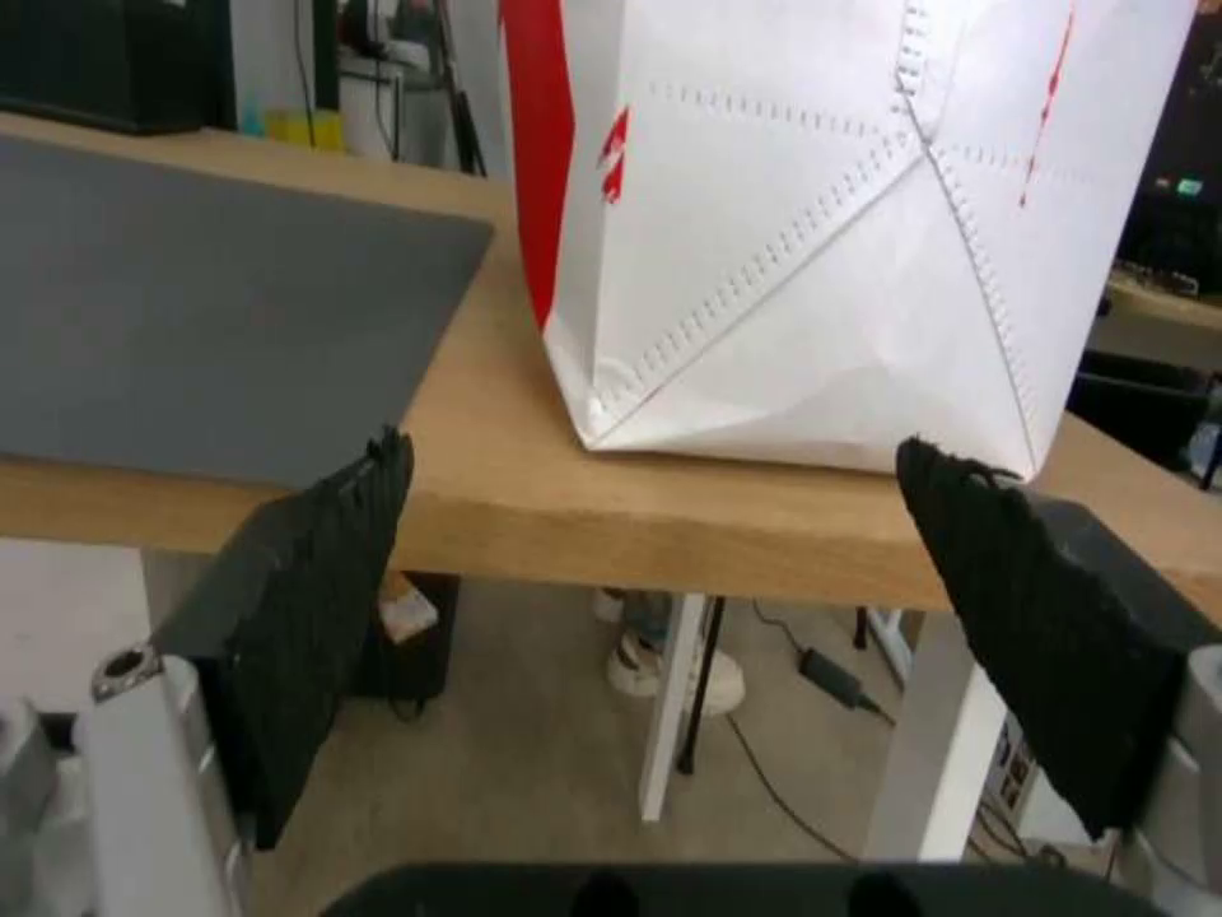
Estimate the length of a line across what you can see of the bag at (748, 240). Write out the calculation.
Physical span ≈ 22.4 cm
Edge pixels: (521, 240), (1118, 240)
Apparent span = 1118 − 521 = 597 px
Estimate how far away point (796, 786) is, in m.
1.196
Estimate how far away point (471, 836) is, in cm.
99.9
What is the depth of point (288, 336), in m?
0.270
